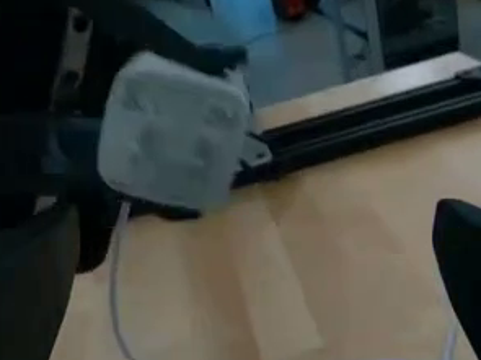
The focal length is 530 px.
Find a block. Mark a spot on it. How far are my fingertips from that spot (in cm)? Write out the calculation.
Where the fingertips would meet: pixel (253, 222), depth ≈ 10.9 cm
Block: pixel (173, 131), depth ≈ 12.3 cm
Ahead = object depth - fingertip depth = 12.3 - 10.9 = 1.4 cm
Right of the fingertips ≈ -1.7 cm
Down from the fingertips ≈ -1.9 cm
Distance = √(ahead² + right² + down²) = √(1.4² + (-1.7)² + (-1.9)²) = 2.9 cm
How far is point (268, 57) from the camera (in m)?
3.642
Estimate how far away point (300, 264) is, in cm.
42.3
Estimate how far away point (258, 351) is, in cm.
35.7
